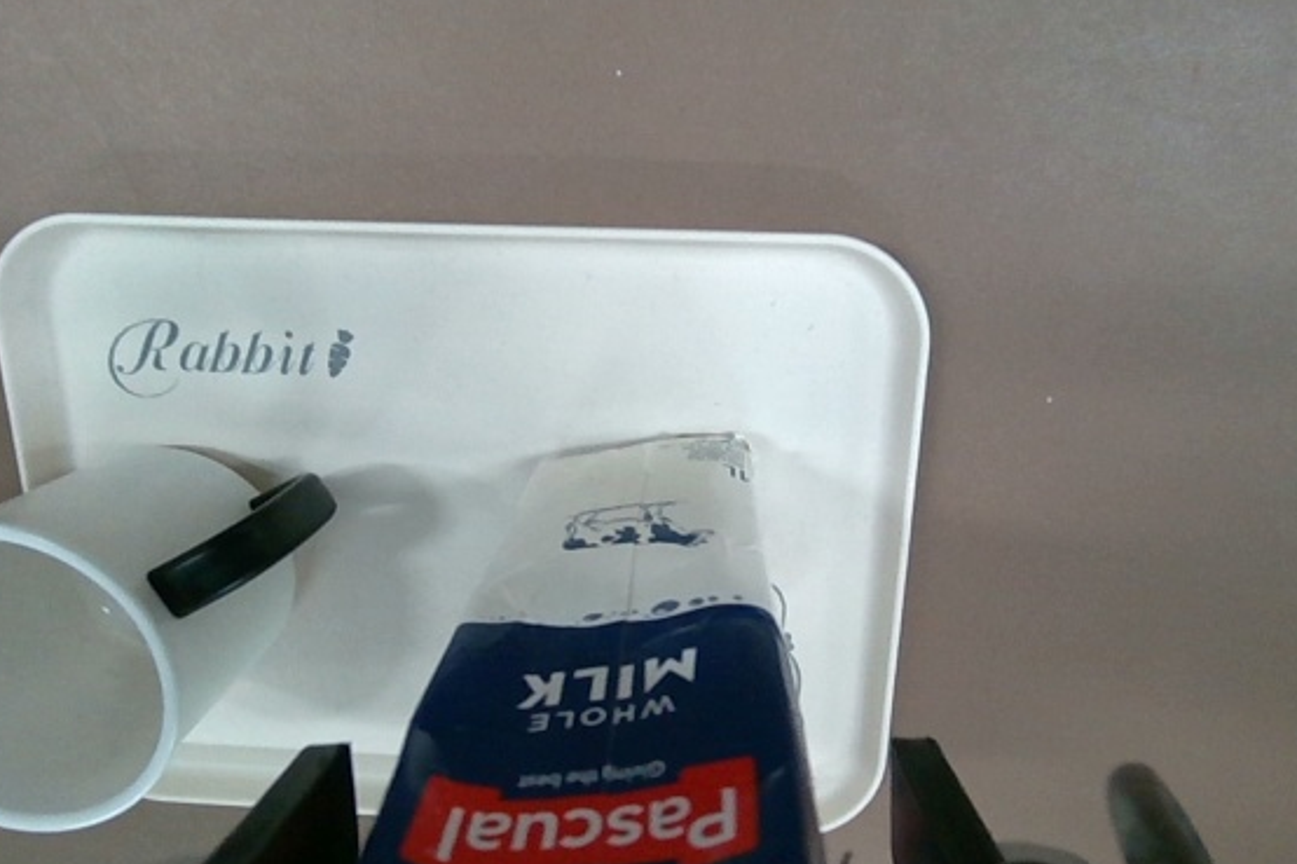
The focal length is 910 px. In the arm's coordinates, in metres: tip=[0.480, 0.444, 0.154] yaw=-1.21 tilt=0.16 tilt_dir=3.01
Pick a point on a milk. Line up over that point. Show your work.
Milk: at (607, 762)
Going straight down, the gripper lands at: (681, 483)
Error right in the image ≈ 0.003 m
Error up in the image ≈ 0.018 m, after correcting for the viewing angle (in raw pixels, the point is below the landing spot)
Image right, in the arm's axes = (cos(yaw), sin(yaw)) = (cos(-1.21), sin(-1.21)) = (0.353, -0.936)
Image up, in the arm's axes = (-sin(yaw), cos(yaw)) = (0.936, 0.353)
Move = error right × image right + error up × image up = 0.003 × (0.353, -0.936) + 0.018 × (0.936, 0.353) = (0.018, 0.004) m
Target = tip + move = (0.480, 0.444) + (0.018, 0.004) = (0.498, 0.448) m
Distance to move = √(0.018² + 0.004²) = 0.018 m
Lined up to begin with (within 0.02 m)? 0.018 < 0.02, so yes
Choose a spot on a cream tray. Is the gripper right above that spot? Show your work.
Cream tray: at (513, 328)
Going straight down, the gripper lands at: (681, 483)
Error right in the image ≈ -0.055 m
Error up in the image ≈ 0.054 m
Image right, in the arm's axes = (cos(yaw), sin(yaw)) = (cos(-1.21), sin(-1.21)) = (0.353, -0.936)
Image up, in the arm's axes = (-sin(yaw), cos(yaw)) = (0.936, 0.353)
Move = error right × image right + error up × image up = -0.055 × (0.353, -0.936) + 0.054 × (0.936, 0.353) = (0.031, 0.071) m
Target = tip + move = (0.480, 0.444) + (0.031, 0.071) = (0.511, 0.515) m
Distance to move = √(0.031² + 0.071²) = 0.077 m
Lined up (within 0.02 m)? 0.077 ≥ 0.02, so no
